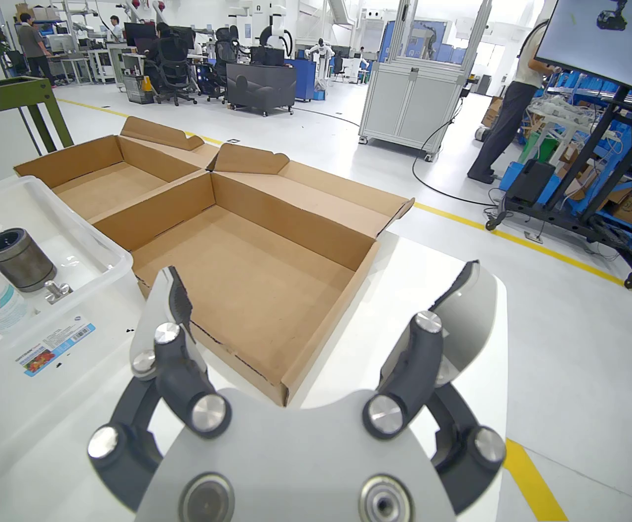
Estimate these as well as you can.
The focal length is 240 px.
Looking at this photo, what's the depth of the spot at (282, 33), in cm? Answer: 326.8 cm.
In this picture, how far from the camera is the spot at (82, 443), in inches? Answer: 7.5 in.
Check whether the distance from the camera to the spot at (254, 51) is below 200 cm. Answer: No.
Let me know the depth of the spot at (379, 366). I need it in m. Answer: 0.264 m.
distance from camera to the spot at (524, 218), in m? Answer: 1.857 m.
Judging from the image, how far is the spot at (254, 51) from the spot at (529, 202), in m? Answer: 4.072 m.
